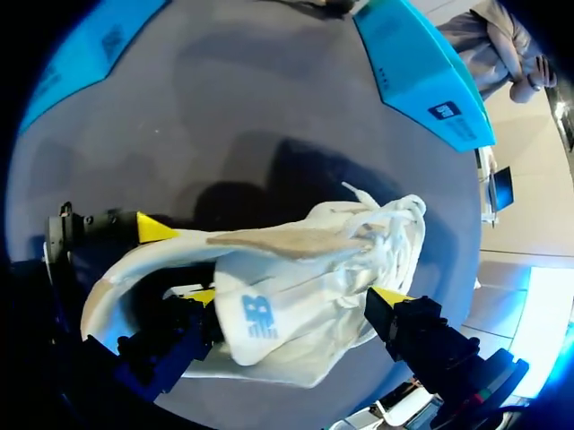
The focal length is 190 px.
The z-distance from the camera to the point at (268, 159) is 17 centimeters.
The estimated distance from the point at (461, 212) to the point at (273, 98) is 52 centimeters.
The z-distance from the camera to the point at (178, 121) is 13 centimeters.
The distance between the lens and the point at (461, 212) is 37 centimeters.
